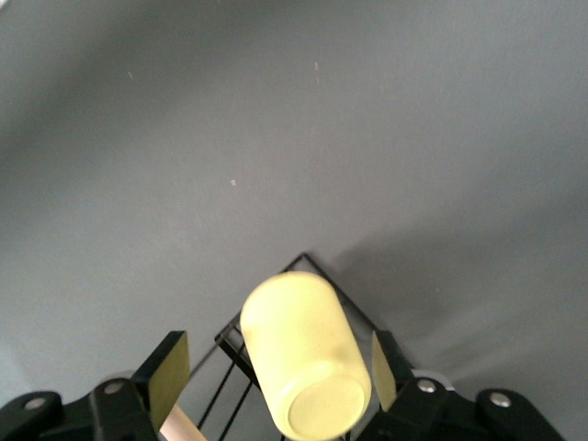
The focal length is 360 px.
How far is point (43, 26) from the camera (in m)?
0.362
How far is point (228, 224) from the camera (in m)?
0.348
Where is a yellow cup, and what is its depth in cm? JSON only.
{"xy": [302, 355], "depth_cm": 17.2}
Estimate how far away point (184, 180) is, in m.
0.352
